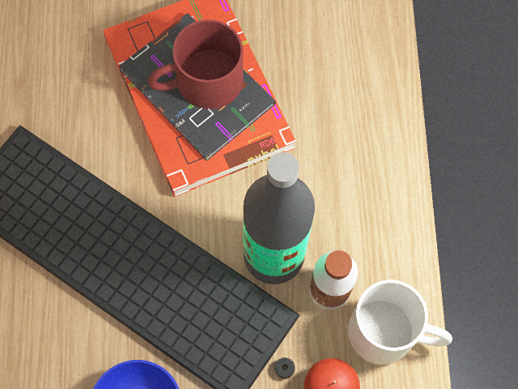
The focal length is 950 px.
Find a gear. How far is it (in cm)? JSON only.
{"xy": [284, 363], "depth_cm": 112.0}
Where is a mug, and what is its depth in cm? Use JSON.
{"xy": [205, 61], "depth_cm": 122.5}
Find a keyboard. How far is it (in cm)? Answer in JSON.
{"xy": [137, 267], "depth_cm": 115.5}
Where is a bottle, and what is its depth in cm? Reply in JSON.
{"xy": [333, 279], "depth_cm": 105.9}
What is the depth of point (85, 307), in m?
1.152
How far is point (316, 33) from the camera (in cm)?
128.2
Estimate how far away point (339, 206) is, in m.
1.200
